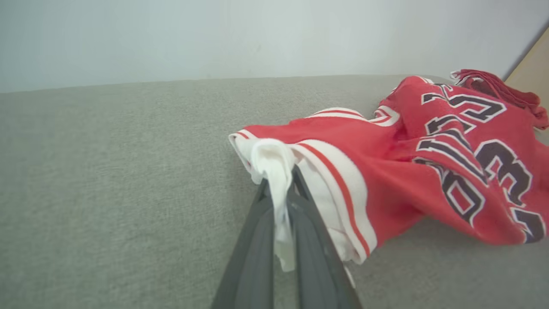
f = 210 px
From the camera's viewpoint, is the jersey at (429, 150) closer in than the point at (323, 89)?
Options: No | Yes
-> Yes
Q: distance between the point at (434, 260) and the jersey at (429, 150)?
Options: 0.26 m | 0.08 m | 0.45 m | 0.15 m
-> 0.08 m
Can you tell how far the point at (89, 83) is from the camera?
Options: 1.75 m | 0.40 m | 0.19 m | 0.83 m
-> 0.40 m
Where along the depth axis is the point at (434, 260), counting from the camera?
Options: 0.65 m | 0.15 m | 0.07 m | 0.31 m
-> 0.15 m
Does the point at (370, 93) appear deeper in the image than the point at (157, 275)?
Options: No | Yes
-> Yes
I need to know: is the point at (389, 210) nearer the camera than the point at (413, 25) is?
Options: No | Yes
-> Yes
